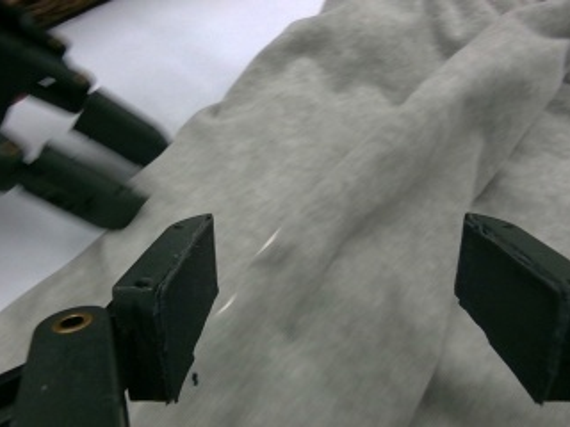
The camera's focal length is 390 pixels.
I want to know how far the grey cloth seen at [389, 178] is from the camera.
1. 79 mm
2. 153 mm
2
I want to know how far the surface at [423, 212] is from the camera.
1. 159 mm
2. 106 mm
1
I want to know how far the surface at [244, 248] is from the camera.
1. 163 mm
2. 303 mm
1
